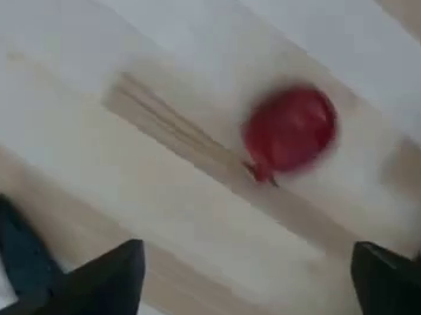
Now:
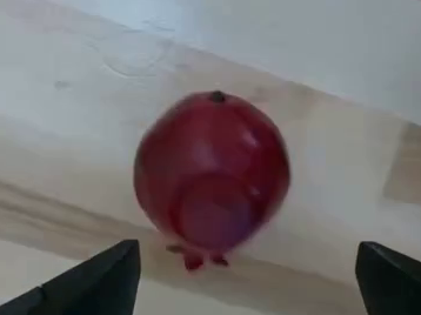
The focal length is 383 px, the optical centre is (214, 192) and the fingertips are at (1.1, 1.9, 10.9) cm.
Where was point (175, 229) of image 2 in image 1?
[264, 153]
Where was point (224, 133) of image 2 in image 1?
[311, 109]
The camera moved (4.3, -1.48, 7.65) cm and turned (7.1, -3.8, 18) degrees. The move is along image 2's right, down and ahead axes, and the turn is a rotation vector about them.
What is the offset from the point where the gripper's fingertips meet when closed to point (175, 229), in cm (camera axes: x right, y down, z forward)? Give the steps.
Match in image 1: (264, 153)
Lens distortion: small
Corrected for the turn = (264, 153) rotated by (-7.1, 3.8, -18) degrees = (282, 182)
Parallax in x = 282 - 175 = 107 px
Pixels from centre = 282 - 214 = 68 px
Depth = (focal length * move right - pixels from centre * move ahead) / parallax = (383 * 4.3 - 68 * 7.65) / 107 = (1646.9 - 520.2) / 107 = 1126.7 / 107 = 10.5 cm
Right of the camera = (x - centre x) * depth / focal length = (175 - 214) * 10.5 / 383 = -1.1 cm
Down from the camera = (y - centre y) * depth / focal length = (229 - 192) * 10.5 / 383 = 1.0 cm
From the fingertips = (right, down, depth) - fingertips = (-1.1, 1.0, 10.5) - (1.1, 1.9, 10.9) = (-2.2, -0.9, -0.4) cm
Between the fingers? maybe
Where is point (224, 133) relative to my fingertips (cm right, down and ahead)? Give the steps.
Match in image 1: (311, 109)
Lens distortion: small
Corrected for the turn = (311, 109) rotated by (-7.1, 3.8, -18) degrees = (312, 126)
Parallax in x = 312 - 224 = 88 px
Pixels from centre = 312 - 214 = 98 px
Depth = (focal length * move right - pixels from centre * move ahead) / parallax = (383 * 4.3 - 98 * 7.65) / 88 = (1646.9 - 749.7) / 88 = 897.2 / 88 = 10.2 cm
Right of the camera = (x - centre x) * depth / focal length = (224 - 214) * 10.2 / 383 = 0.3 cm
Down from the camera = (y - centre y) * depth / focal length = (133 - 192) * 10.2 / 383 = -1.6 cm
From the fingertips = (right, down, depth) - fingertips = (0.3, -1.6, 10.2) - (1.1, 1.9, 10.9) = (-0.8, -3.5, -0.7) cm
Between the fingers? no
